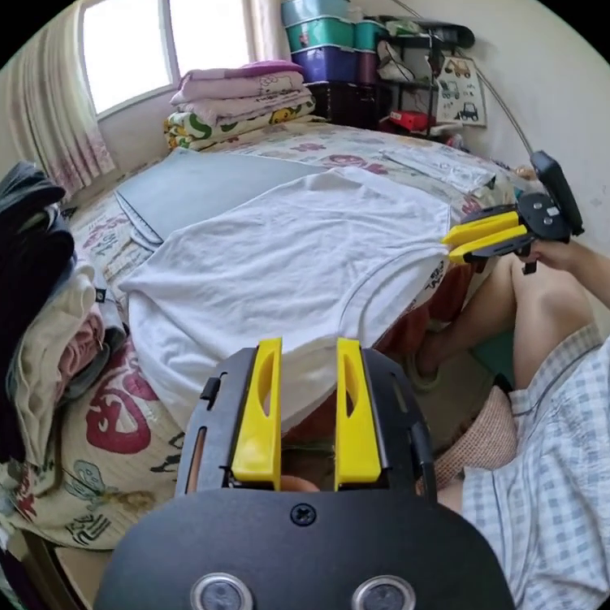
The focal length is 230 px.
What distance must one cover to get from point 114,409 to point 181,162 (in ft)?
4.90

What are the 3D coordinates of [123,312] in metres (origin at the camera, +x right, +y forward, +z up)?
(-0.385, 0.397, -0.003)

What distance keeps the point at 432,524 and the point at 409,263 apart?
39.6 centimetres

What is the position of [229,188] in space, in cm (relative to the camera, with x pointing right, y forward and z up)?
(-23.6, 65.9, 37.2)

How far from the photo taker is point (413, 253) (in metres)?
0.39

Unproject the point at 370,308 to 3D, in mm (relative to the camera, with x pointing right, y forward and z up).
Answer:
(95, 322, -3)

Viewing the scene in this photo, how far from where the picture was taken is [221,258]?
421 mm

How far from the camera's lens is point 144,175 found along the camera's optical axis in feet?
3.98

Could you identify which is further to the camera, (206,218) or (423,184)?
(423,184)

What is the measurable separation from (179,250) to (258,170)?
492 millimetres

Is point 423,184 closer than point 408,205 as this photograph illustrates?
No

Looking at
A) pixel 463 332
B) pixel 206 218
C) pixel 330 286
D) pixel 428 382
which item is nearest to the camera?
pixel 330 286

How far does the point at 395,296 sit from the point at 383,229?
0.602 feet

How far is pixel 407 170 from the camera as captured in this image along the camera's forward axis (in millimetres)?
776

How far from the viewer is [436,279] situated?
0.39 metres

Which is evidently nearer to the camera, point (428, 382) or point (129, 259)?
point (129, 259)

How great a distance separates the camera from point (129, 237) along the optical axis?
60.5 centimetres

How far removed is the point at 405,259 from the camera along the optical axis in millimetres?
383

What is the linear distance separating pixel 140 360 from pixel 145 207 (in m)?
0.71

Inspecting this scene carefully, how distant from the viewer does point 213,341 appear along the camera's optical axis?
306 millimetres

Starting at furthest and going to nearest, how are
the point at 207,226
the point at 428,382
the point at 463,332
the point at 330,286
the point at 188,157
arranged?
the point at 188,157
the point at 428,382
the point at 463,332
the point at 207,226
the point at 330,286

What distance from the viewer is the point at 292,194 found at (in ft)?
1.89

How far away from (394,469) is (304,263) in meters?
0.36
